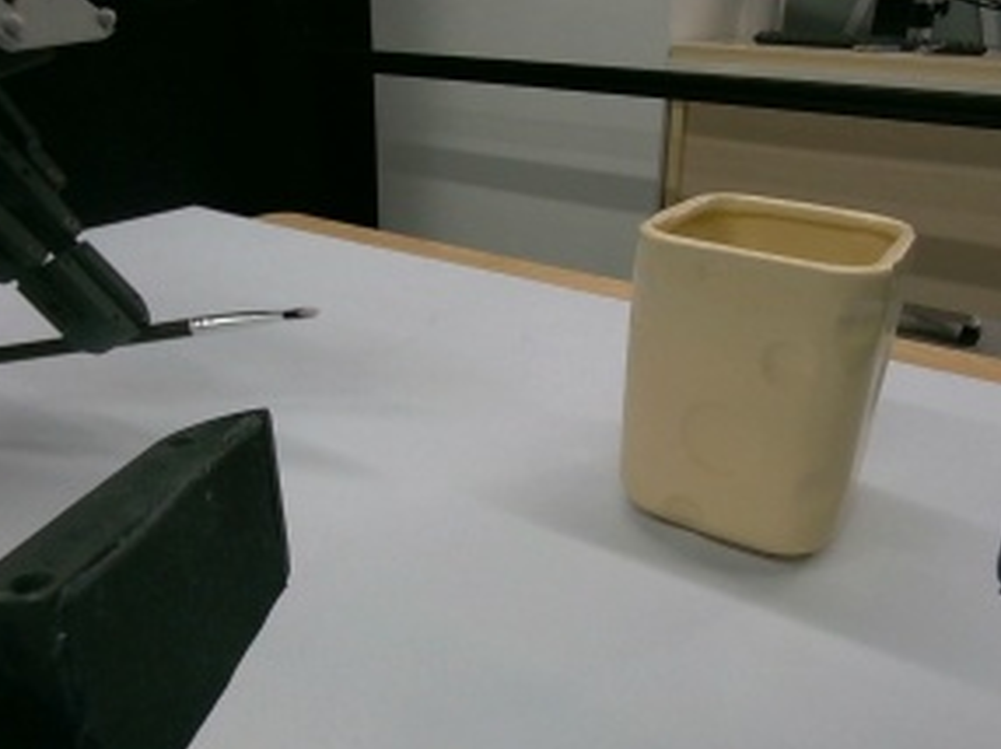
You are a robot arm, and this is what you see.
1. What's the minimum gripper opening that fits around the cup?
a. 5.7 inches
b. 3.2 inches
b
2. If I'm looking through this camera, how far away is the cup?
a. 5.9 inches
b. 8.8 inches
b
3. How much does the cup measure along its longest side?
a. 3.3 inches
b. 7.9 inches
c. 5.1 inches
c
